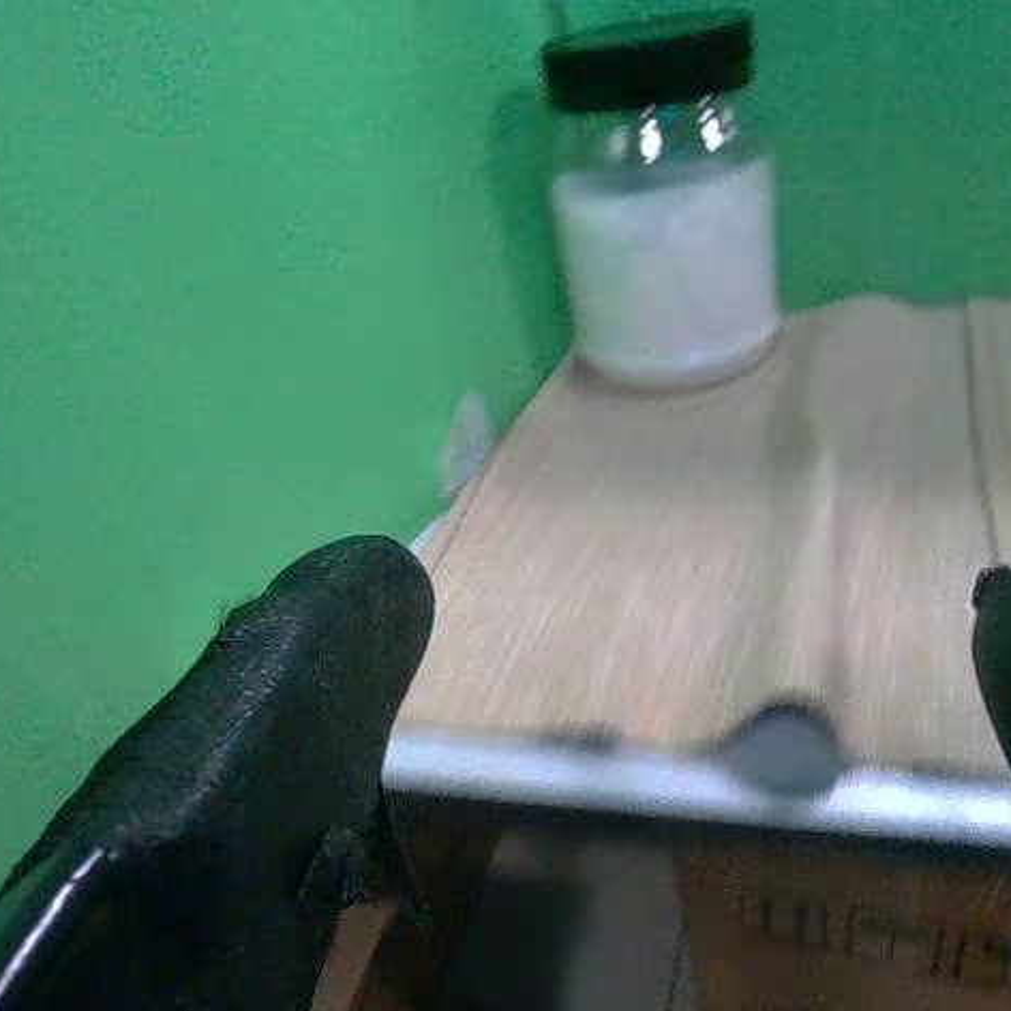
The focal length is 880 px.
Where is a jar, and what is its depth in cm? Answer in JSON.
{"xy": [660, 191], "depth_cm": 39.1}
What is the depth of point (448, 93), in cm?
36.8
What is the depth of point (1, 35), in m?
0.202
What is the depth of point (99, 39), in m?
0.224
